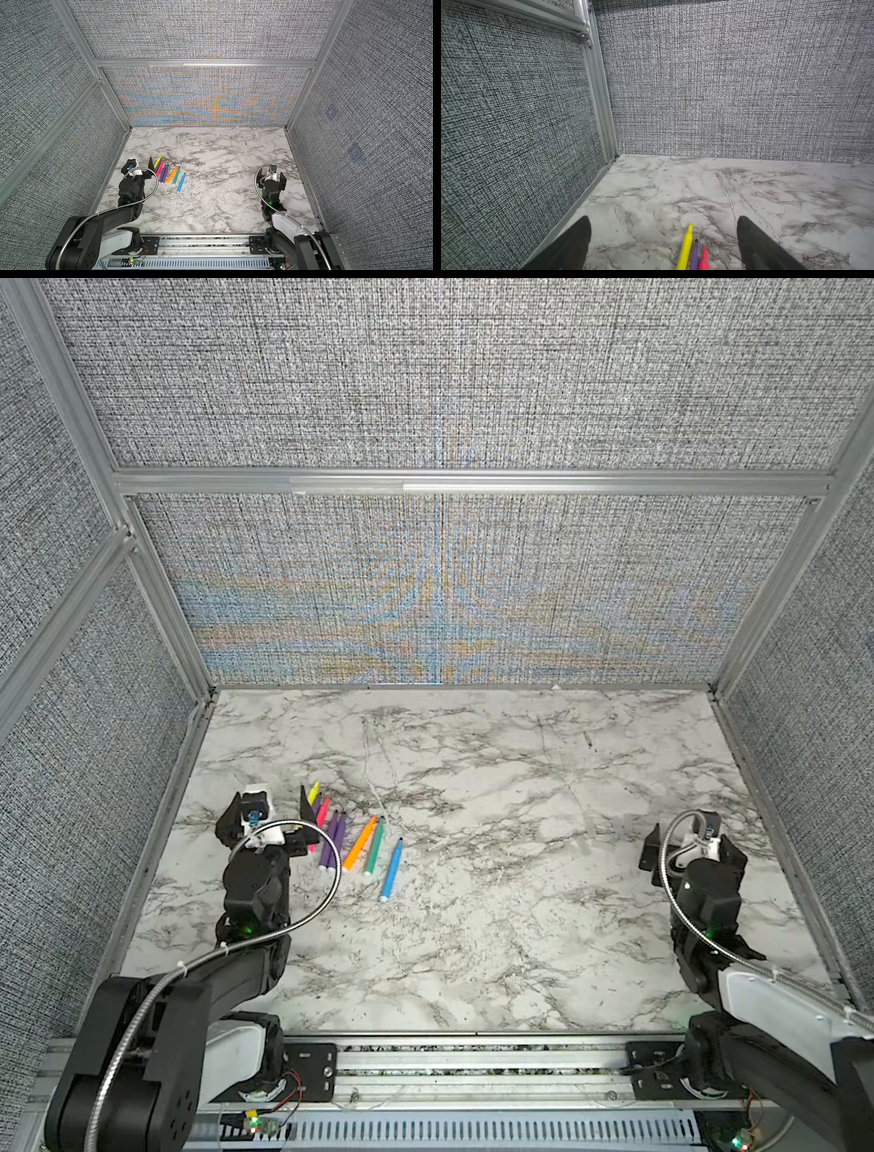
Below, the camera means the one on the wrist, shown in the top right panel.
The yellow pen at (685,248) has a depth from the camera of 24.8 cm.
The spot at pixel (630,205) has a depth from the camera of 34.5 cm.
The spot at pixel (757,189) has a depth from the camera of 37.2 cm.
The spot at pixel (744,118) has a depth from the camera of 50.9 cm.
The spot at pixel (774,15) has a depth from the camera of 40.4 cm.
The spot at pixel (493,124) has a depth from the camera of 25.5 cm.
